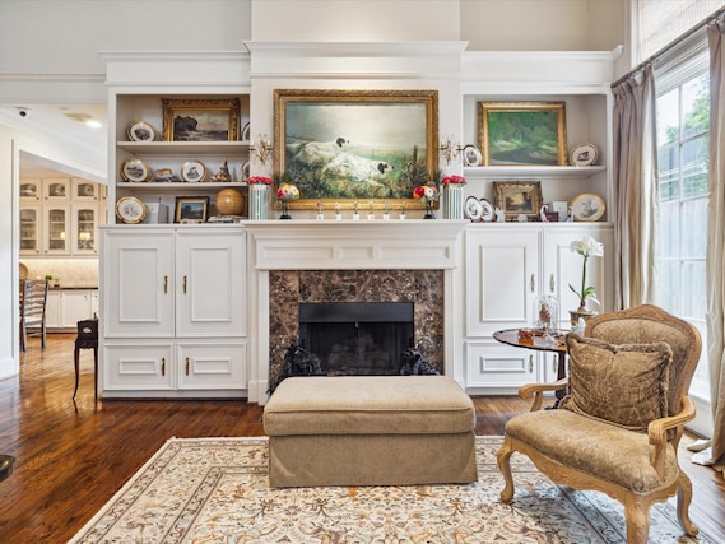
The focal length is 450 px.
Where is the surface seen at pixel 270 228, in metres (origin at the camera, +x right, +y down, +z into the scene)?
(-0.78, -0.37, 3.80)

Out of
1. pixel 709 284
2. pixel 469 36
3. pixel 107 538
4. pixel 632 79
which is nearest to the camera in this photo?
pixel 107 538

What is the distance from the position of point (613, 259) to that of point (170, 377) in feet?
13.4

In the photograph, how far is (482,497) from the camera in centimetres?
228

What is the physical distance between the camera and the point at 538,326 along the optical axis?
10.5 feet

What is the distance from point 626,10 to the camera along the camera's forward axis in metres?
3.86

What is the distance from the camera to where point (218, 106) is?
4.28 metres

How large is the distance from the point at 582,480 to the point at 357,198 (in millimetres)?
2789

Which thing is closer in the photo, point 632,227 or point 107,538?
point 107,538

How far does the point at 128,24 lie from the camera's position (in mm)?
4366

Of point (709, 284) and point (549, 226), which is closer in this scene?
point (709, 284)

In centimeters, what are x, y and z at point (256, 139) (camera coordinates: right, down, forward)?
(-94, -117, 398)

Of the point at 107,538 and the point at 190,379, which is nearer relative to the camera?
the point at 107,538

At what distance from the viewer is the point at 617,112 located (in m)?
3.89

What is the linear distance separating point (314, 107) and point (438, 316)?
215cm

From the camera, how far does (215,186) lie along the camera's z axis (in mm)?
4131

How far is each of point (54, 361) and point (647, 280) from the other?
21.1 ft

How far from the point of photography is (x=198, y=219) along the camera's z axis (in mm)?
4281

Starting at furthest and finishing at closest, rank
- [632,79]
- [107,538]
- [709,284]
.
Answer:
[632,79] → [709,284] → [107,538]

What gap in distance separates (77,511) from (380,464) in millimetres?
1502

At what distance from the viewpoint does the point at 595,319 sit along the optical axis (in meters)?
2.52

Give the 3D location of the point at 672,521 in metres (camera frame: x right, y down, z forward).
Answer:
(1.43, 1.15, 2.09)

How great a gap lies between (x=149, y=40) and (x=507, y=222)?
152 inches
